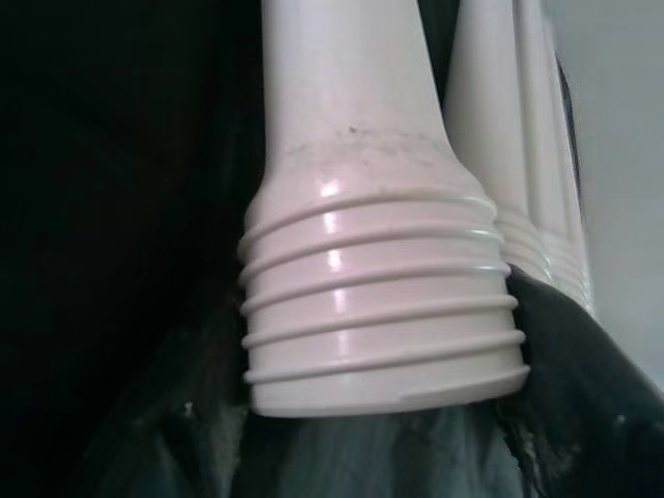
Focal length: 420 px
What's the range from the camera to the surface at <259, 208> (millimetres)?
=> About 77 millimetres
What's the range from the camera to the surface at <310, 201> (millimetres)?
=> About 71 millimetres
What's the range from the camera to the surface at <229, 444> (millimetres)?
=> About 70 millimetres
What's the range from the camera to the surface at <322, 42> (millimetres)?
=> About 87 millimetres
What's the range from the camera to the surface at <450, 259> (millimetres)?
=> About 68 millimetres
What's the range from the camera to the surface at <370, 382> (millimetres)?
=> About 62 millimetres
